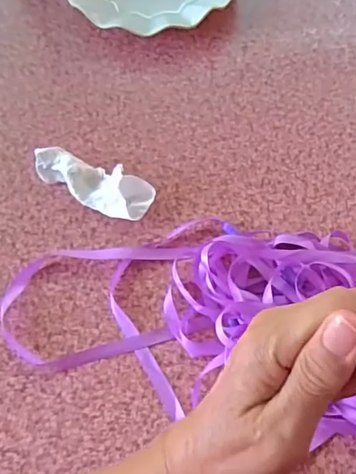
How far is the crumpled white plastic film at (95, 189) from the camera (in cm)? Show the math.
Endpoints: (33, 151), (151, 205)
Physical size ≈ 11.3 cm
Size in pixels = √((151 - 33)² + (205 - 151)²) = 130 px
Focal length ≈ 490 px
Depth = focal length × physical size / size in pixels = 490 × 11.3 / 130 = 42.6 cm
